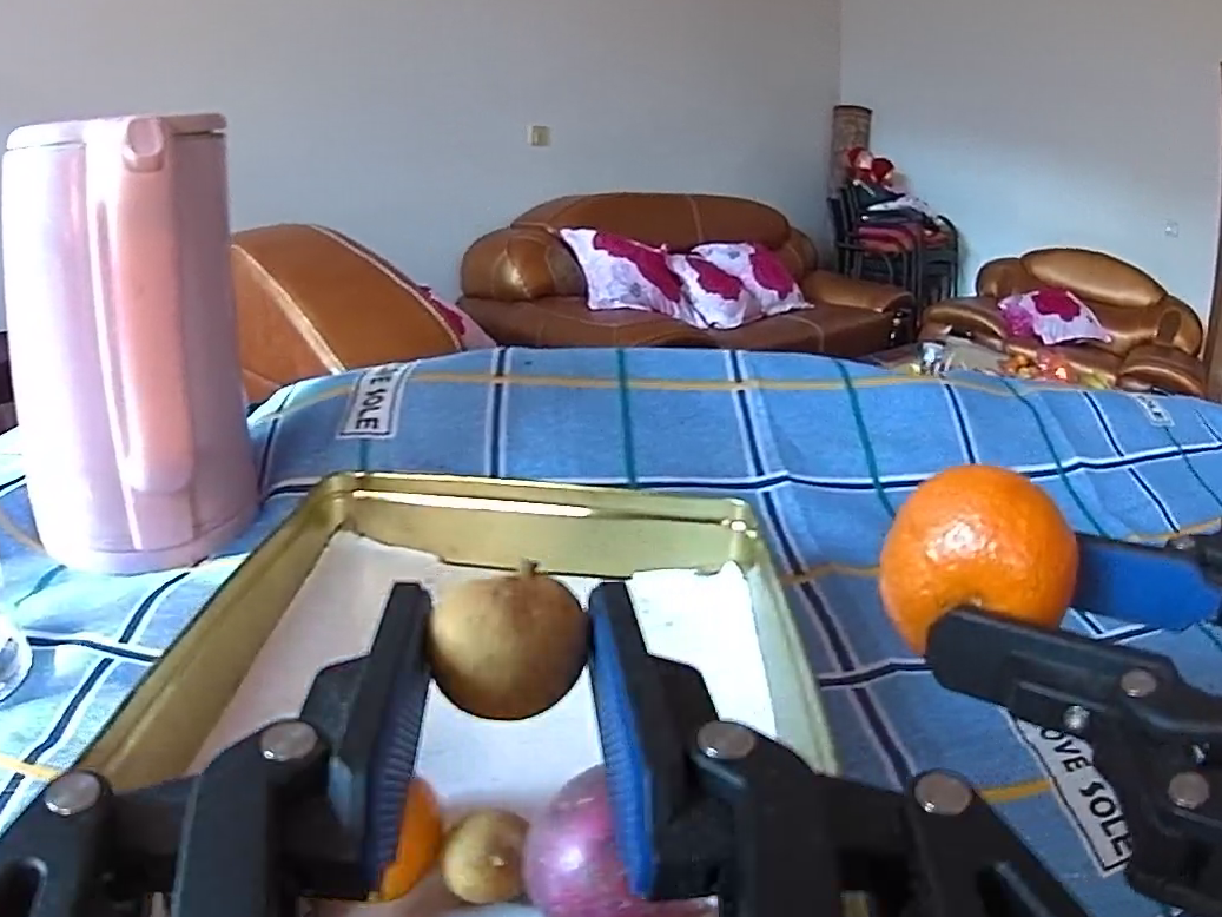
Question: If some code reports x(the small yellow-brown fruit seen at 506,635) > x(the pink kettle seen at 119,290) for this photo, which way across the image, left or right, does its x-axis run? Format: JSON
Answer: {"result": "right"}

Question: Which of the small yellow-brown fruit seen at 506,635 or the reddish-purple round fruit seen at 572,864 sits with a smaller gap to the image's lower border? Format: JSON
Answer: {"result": "the reddish-purple round fruit"}

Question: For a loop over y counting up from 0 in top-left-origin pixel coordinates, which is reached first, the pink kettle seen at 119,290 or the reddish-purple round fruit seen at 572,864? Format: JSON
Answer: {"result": "the pink kettle"}

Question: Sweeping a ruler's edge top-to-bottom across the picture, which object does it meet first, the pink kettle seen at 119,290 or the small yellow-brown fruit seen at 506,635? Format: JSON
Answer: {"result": "the pink kettle"}

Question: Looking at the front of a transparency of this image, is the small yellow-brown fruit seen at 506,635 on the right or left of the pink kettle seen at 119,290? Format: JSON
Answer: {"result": "right"}

